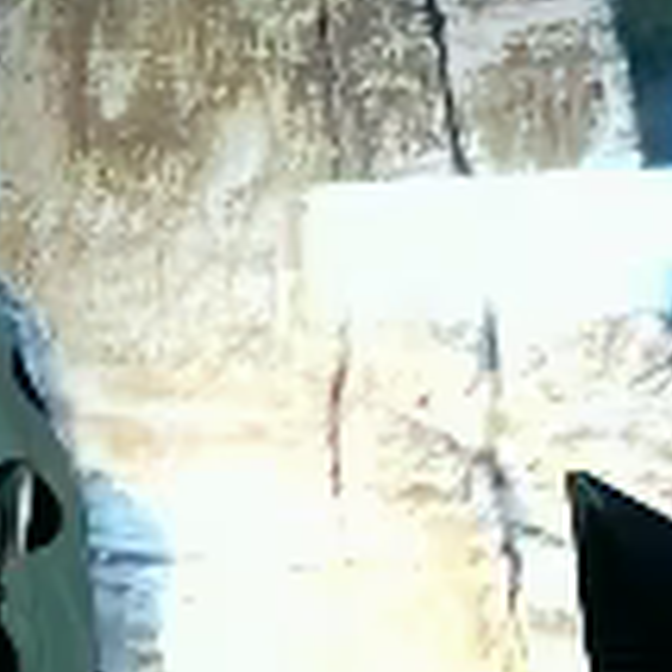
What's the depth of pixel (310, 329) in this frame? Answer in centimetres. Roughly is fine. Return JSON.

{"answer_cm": 32}

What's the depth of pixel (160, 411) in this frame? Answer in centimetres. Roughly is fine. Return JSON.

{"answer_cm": 32}

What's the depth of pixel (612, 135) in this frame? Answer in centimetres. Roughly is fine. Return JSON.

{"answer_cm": 34}

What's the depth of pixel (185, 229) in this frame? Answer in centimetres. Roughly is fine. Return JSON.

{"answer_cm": 34}

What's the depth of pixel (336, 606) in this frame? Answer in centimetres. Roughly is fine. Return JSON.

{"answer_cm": 30}

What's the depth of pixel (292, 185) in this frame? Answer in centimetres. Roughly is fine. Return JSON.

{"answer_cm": 34}

